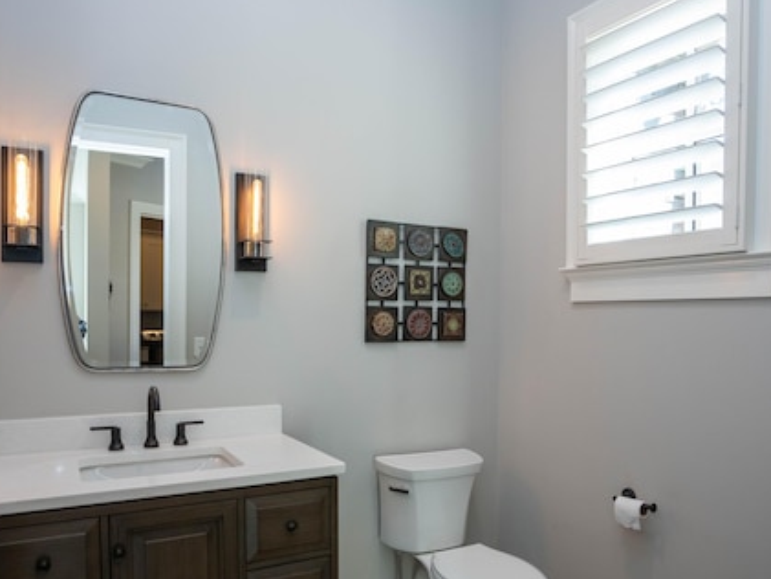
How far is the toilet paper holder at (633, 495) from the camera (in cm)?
208.0
